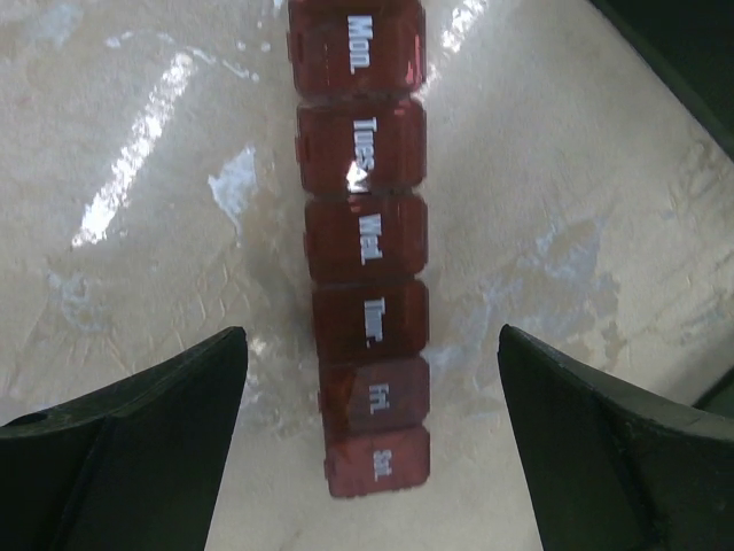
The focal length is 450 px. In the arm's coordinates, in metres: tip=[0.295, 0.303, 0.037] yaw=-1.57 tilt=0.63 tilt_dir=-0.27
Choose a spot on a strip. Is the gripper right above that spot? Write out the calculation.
Strip: at (365, 247)
Spot straight below the gripper: (369, 332)
Offset right in the image: about -0.002 m
Offset up in the image: about 0.029 m
Image right, in the arm's axes = (cos(yaw), sin(yaw)) = (cos(-1.57), sin(-1.57)) = (0.001, -1.000)
Image up, in the arm's axes = (-sin(yaw), cos(yaw)) = (1.000, 0.001)
Move = offset right * image right + offset up * image up = -0.002 * (0.001, -1.000) + 0.029 * (1.000, 0.001) = (0.029, 0.002) m
Target = tip + move = (0.295, 0.303) + (0.029, 0.002) = (0.324, 0.305) m
Distance to move = sqrt(0.029^2 + 0.002^2) = 0.029 m
Lined up (within 0.02 m)? 0.029 >= 0.02, so no
